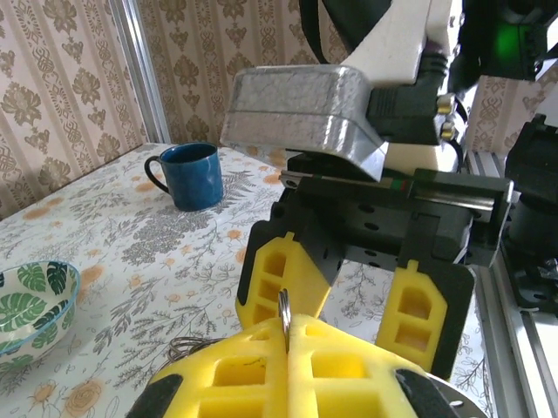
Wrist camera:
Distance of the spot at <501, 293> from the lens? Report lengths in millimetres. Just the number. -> 346
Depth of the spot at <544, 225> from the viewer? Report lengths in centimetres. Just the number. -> 34.8
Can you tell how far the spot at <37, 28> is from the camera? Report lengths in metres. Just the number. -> 0.596
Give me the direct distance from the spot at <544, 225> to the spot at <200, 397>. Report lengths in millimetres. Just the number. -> 406
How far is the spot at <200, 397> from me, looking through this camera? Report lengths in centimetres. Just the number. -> 5.9
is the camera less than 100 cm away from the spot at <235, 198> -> yes
